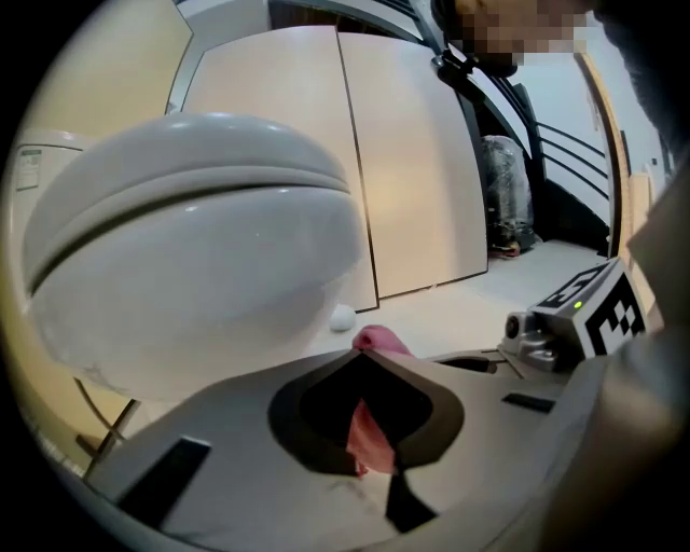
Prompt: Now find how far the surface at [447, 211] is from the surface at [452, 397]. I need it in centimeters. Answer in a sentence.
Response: From the surface at [452, 397] to the surface at [447, 211] it is 77 centimeters.

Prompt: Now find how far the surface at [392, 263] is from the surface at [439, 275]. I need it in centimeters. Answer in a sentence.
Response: From the surface at [439, 275] to the surface at [392, 263] it is 24 centimeters.

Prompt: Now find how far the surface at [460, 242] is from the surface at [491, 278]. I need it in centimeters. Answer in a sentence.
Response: From the surface at [491, 278] to the surface at [460, 242] it is 24 centimeters.

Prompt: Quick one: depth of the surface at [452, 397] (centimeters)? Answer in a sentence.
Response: Looking through the camera, the surface at [452, 397] is about 5 centimeters away.

